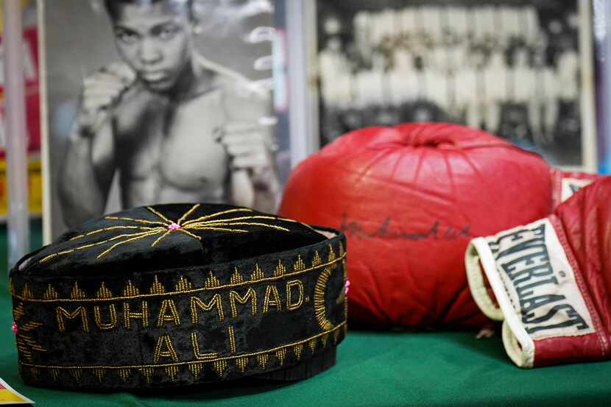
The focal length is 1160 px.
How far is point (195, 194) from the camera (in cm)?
126.1
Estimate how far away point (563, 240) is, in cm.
92.9
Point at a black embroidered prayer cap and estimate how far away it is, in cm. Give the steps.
Location: (178, 301)
Opposite edges: (13, 313), (343, 286)
Apparent span = √((343 - 13)² + (313 - 286)²) = 331 px
Physical span ≈ 22.8 cm
Distance from the camera = focal length × physical span / apparent span = 1160 × 22.8 / 331 = 79.9 cm
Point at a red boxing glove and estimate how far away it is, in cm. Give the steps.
Location: (417, 214)
Opposite edges: (282, 214), (578, 174)
Apparent span = √((578 - 282)² + (214 - 174)²) = 299 px
Physical span ≈ 25.3 cm
Distance from the camera = focal length × physical span / apparent span = 1160 × 25.3 / 299 = 98.2 cm
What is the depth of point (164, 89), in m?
1.26
